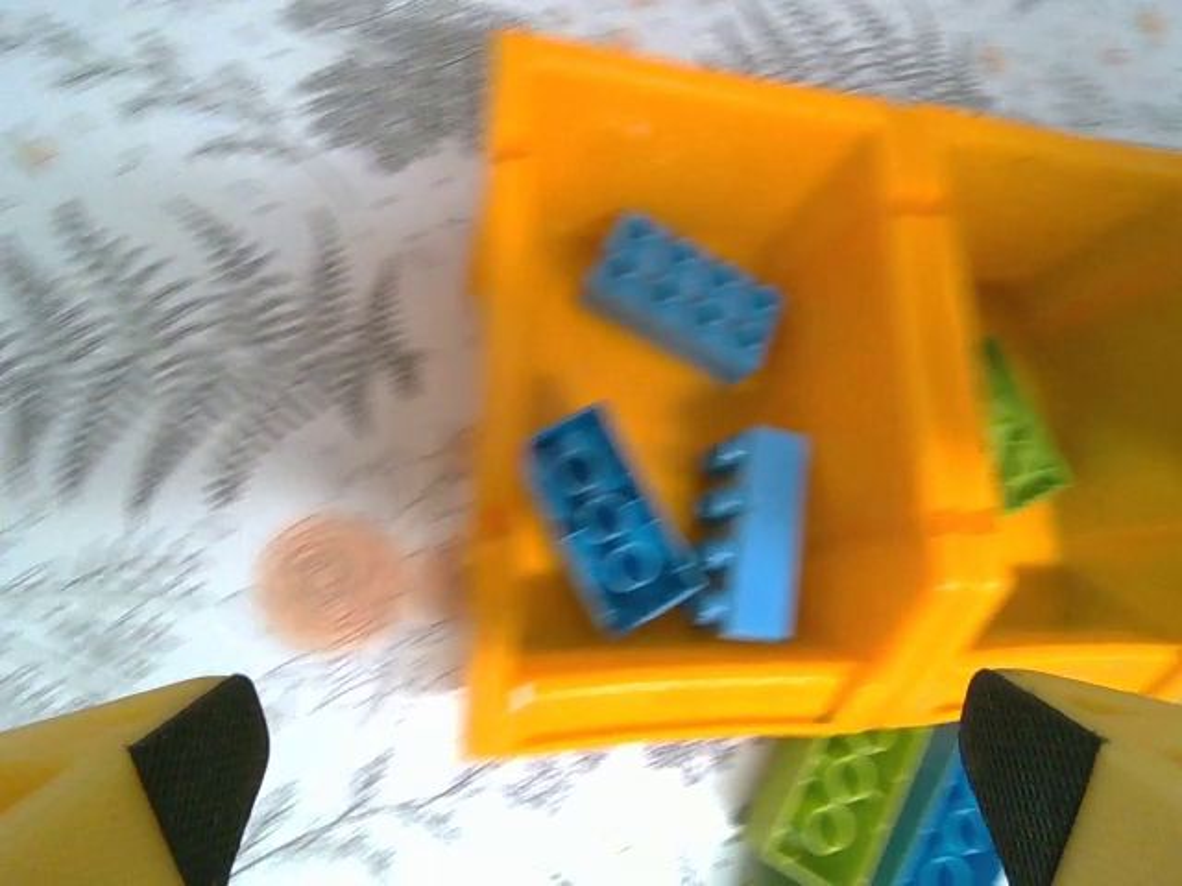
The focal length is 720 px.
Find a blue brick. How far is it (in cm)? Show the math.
Pixel: (695, 305)
Edges: (603, 254), (769, 345)
Size in pixels = sqrt((769 - 603)^2 + (345 - 254)^2) = 189 px
Actual size ≈ 6.4 cm
Distance from the camera = focal length * actual size / size in pixels = 720 * 6.4 / 189 = 24.4 cm
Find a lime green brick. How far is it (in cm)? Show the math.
Pixel: (832, 794)
Edges: (769, 766), (892, 818)
Size in pixels = sqrt((892 - 769)^2 + (818 - 766)^2) = 134 px
Actual size ≈ 3.8 cm
Distance from the camera = focal length * actual size / size in pixels = 720 * 3.8 / 134 = 20.4 cm
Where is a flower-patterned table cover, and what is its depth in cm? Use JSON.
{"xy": [241, 183], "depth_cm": 23.3}
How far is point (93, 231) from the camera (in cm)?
21.8
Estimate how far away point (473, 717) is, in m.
0.173
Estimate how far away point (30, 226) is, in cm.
21.4
